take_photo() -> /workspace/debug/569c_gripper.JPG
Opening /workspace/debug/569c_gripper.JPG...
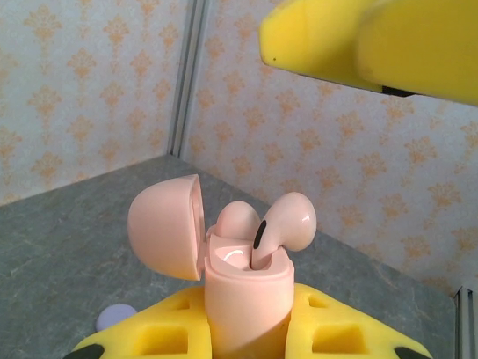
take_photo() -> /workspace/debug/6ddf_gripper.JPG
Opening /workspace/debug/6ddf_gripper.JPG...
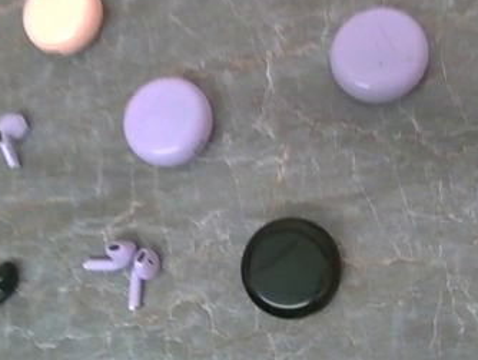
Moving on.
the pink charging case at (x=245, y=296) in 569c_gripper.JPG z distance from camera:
3 inches
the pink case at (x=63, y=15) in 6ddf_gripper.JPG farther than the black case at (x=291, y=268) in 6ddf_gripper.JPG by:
3 inches
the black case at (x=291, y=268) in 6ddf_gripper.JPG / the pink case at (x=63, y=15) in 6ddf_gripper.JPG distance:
8 inches
